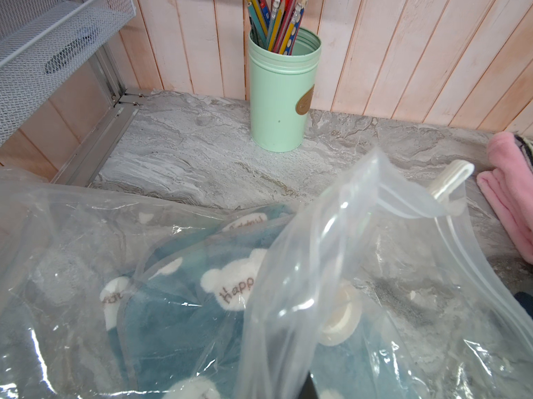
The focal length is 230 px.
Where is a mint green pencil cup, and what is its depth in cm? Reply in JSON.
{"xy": [281, 74], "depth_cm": 31.6}
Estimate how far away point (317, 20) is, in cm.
40.1
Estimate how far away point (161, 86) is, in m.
0.504
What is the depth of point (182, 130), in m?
0.428
